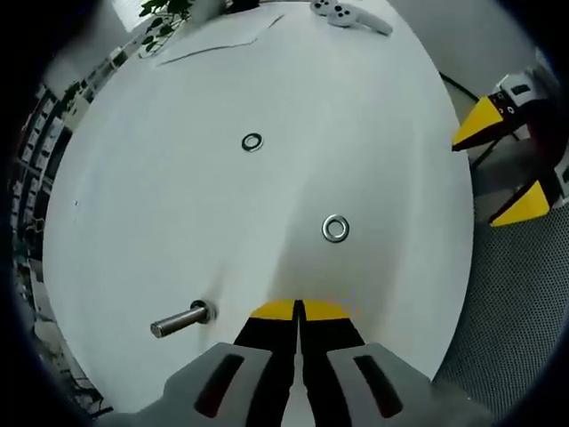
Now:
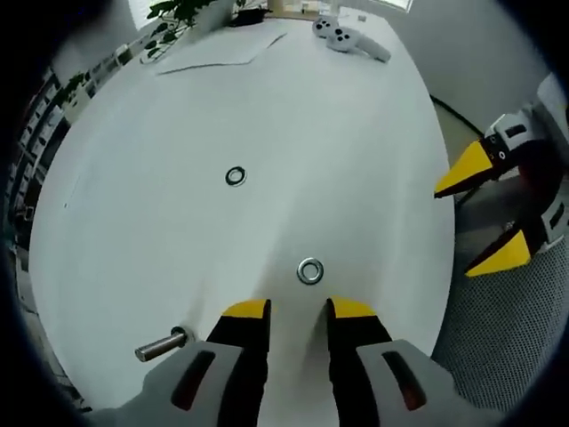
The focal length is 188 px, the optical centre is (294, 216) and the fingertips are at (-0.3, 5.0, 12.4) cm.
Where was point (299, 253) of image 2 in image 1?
[322, 211]
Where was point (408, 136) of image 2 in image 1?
[417, 100]
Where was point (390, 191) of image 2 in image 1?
[406, 148]
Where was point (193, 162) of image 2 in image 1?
[206, 134]
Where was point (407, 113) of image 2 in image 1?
[414, 80]
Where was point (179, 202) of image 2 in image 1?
[194, 173]
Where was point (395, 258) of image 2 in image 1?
[417, 213]
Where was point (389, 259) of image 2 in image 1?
[412, 214]
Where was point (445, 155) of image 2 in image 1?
[455, 116]
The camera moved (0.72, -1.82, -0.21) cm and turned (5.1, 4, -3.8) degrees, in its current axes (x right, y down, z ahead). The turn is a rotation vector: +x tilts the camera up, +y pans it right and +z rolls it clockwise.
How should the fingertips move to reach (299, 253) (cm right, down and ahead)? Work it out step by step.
In image 1: (322, 211)
Lens distortion: small
Without the rotation = (322, 211) rotated by (-5.1, -4, 3.8) degrees = (308, 229)
Shift in y = 229 - 253 = -24 px
Pixels from centre = 229 - 216 = 13 px
Depth = (focal length * move down - pixels from centre * move ahead) / shift = (188 * (-1.82) - 13 * (-0.21)) / (-24) = (-342.16 - (-2.73)) / (-24) = -339.43 / (-24) = 14.1 cm
Right of the camera = (x - centre x) * depth / focal length = (299 - 294) * 14.1 / 188 = 0.4 cm
Down from the camera = (y - centre y) * depth / focal length = (253 - 216) * 14.1 / 188 = 2.8 cm
From the fingertips = (right, down, depth) - fingertips = (0.4, 2.8, 14.1) - (-0.3, 5.0, 12.4) = (0.7, -2.2, 1.7) cm
If I closed now, would that point be between the fingertips? no
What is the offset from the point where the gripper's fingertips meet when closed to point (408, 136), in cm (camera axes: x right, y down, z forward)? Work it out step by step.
In image 1: (417, 100)
Lens distortion: too large to triangulate
Estimated depth ~ 18.3 cm
Right of the camera ~ 13.9 cm
Down from the camera ~ -9.7 cm
From the fingertips = (right, down, depth) - fingertips = (13.9, -9.7, 18.3) - (-0.3, 5.0, 12.4) = (14.2, -14.7, 5.9) cm
If I closed now, would that point be between the fingertips? no
